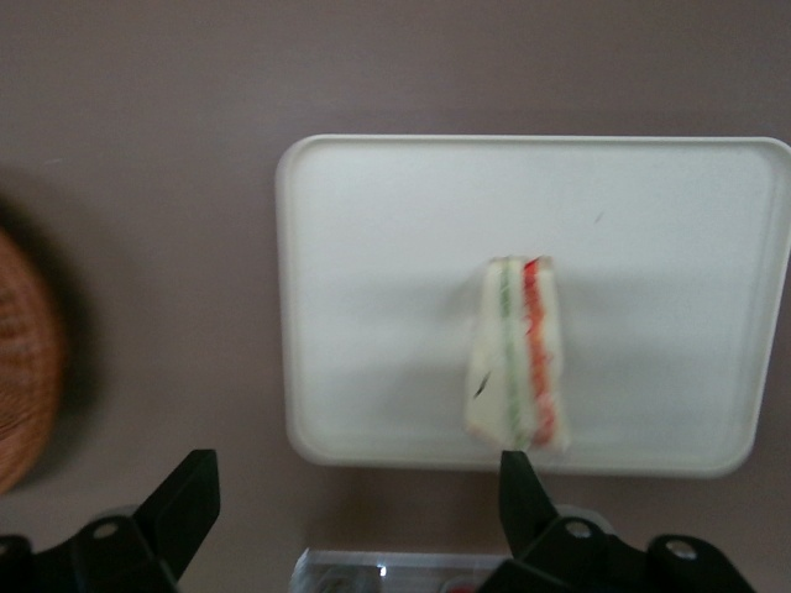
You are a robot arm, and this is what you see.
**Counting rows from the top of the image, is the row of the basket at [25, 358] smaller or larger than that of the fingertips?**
smaller

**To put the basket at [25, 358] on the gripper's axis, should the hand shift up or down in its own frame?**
down

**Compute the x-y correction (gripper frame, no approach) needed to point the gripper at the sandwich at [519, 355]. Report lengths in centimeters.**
right: 10.9 centimeters; down: 2.5 centimeters

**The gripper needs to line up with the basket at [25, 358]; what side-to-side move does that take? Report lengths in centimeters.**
left: 26.9 centimeters

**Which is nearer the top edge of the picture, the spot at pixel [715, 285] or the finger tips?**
the spot at pixel [715, 285]

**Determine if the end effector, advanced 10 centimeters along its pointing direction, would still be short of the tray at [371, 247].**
yes

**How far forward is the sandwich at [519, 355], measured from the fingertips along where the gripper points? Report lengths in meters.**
around 0.214 meters

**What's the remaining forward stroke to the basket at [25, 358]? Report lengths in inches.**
around 7.7 inches

